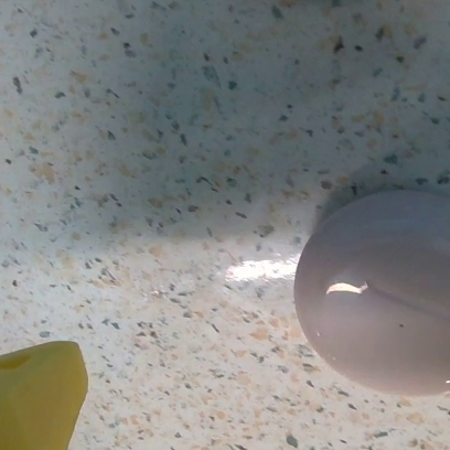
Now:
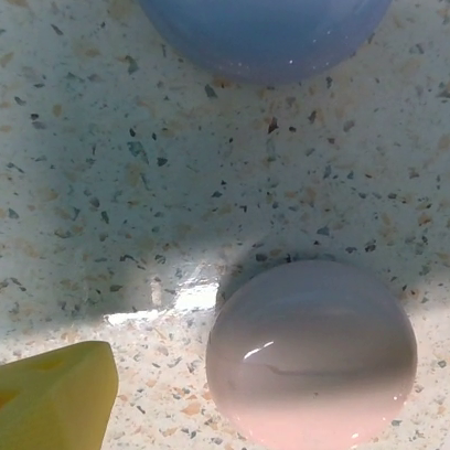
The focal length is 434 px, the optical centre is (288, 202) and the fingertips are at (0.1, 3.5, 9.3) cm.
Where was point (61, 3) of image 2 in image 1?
out of view
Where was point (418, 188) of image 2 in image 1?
out of view
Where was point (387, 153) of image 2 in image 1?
out of view
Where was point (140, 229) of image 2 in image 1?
[214, 152]
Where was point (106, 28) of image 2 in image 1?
out of view
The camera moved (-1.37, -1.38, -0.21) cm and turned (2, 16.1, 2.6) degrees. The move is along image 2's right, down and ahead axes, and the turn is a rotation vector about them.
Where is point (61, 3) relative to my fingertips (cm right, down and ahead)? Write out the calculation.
In image 1: out of view, so can't triangulate
Depth ≈ 8.6 cm
Right of the camera = (x - centre x) · depth / focal length = (61 - 288) · 8.6 / 434 = -4.5 cm
Down from the camera = (y - centre y) · depth / focal length = (3 - 202) · 8.6 / 434 = -3.9 cm
From the fingertips = (right, down, depth) - fingertips = (-4.5, -3.9, 8.6) - (0.1, 3.5, 9.3) = (-4.6, -7.4, -0.7) cm
Between the fingers? no
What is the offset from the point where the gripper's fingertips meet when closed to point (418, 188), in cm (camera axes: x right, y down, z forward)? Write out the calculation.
In image 1: out of view, so can't triangulate
Depth ≈ 10.3 cm
Right of the camera = (x - centre x) · depth / focal length = (418 - 288) · 10.3 / 434 = 3.1 cm
Down from the camera = (y - centre y) · depth / focal length = (188 - 202) · 10.3 / 434 = -0.3 cm
From the fingertips = (right, down, depth) - fingertips = (3.1, -0.3, 10.3) - (0.1, 3.5, 9.3) = (3.0, -3.8, 1.0) cm
Between the fingers? no
